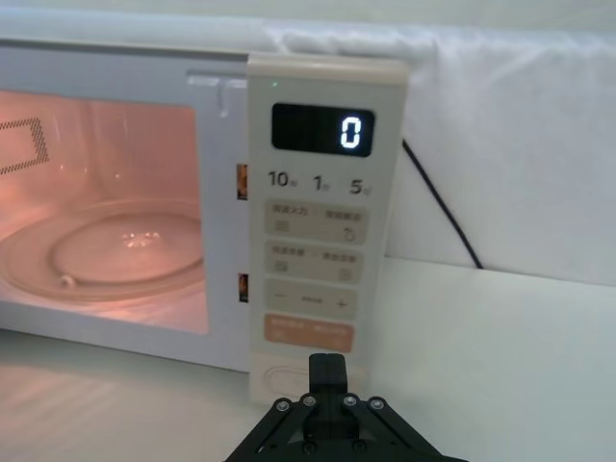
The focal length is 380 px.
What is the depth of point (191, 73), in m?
0.198
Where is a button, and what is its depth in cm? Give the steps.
Position in the image: (285, 295)
Opposite edges: (266, 293), (356, 306)
Size in pixels = sqrt((356 - 266)^2 + (306 - 293)^2) = 91 px
True size: about 5.8 cm
Depth = focal length * true size / size in pixels = 380 * 5.8 / 91 = 24.2 cm
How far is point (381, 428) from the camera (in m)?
0.131
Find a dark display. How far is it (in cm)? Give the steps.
Position in the image: (311, 129)
Opposite edges: (273, 124), (372, 134)
Size in pixels = sqrt((372 - 273)^2 + (134 - 124)^2) = 100 px
True size: about 5.2 cm
Depth = focal length * true size / size in pixels = 380 * 5.2 / 100 = 19.8 cm
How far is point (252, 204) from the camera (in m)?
0.222
